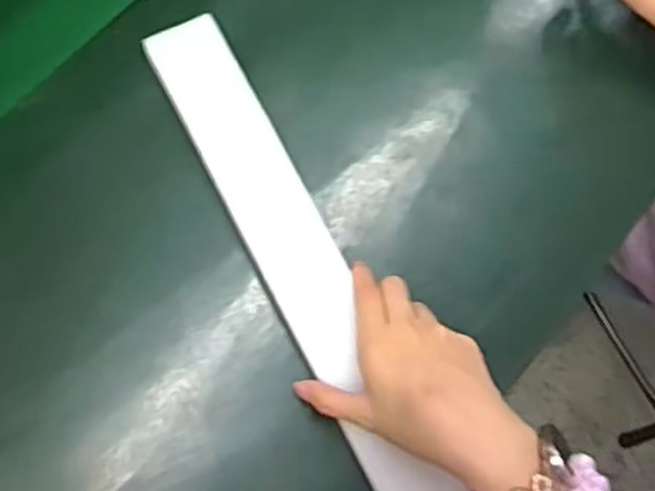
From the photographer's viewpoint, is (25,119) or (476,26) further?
(476,26)

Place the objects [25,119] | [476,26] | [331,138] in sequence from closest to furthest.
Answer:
[25,119] → [331,138] → [476,26]

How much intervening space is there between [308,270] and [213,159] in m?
0.103

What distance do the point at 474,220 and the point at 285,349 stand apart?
163 millimetres

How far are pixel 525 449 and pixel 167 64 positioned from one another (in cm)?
34.5

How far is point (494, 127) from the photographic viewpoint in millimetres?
575

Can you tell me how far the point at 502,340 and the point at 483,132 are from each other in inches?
6.07

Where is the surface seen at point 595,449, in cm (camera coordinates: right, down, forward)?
(39.0, 29.9, 116.3)

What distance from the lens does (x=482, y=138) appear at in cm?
57.0

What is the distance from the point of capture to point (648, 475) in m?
1.152

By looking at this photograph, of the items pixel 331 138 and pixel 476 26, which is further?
pixel 476 26

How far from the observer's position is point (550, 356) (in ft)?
3.940

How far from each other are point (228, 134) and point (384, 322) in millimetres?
175

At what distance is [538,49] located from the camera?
24.81 inches

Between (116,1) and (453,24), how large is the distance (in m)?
0.284

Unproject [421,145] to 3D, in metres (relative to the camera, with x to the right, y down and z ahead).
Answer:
(0.069, -0.074, 0.571)

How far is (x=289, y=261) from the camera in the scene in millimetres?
504

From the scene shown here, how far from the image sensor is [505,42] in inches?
25.02

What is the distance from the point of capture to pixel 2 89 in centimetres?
51.1

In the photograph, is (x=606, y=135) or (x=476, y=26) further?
(x=476, y=26)

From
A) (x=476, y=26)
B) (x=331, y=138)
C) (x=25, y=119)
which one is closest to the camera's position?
(x=25, y=119)

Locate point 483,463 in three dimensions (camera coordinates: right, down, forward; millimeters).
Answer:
(79, 112, 402)

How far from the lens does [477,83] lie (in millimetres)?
605
